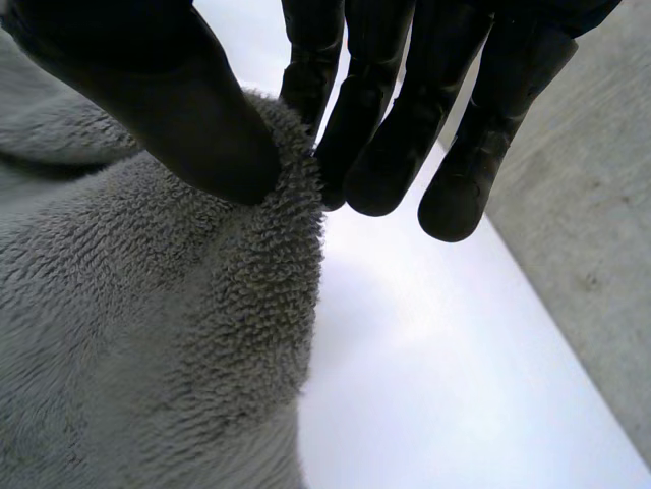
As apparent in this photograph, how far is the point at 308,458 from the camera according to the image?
37.5 cm

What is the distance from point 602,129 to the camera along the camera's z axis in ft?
1.78

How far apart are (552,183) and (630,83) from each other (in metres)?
0.15

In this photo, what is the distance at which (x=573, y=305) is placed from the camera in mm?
583

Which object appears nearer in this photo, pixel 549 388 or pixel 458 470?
pixel 458 470

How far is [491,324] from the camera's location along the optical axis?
0.55m

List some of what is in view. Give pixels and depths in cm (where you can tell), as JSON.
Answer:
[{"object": "wall", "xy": [591, 204], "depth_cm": 55.8}, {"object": "towel", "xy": [132, 336]}]

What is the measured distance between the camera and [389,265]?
521 mm

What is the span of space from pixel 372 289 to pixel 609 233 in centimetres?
34.3

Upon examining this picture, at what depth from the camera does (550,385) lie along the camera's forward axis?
53.9 centimetres

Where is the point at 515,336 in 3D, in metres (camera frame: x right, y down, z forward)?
(0.270, 0.133, 0.558)

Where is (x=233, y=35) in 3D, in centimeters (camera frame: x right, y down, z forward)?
(-12.9, -29.9, 57.9)

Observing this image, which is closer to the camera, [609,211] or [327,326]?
[327,326]

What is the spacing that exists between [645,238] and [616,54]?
0.25 metres

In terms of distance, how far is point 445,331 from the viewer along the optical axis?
513 mm

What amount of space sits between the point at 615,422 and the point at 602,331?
0.404 ft

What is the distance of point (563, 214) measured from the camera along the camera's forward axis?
58.6cm

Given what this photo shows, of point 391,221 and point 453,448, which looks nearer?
point 453,448
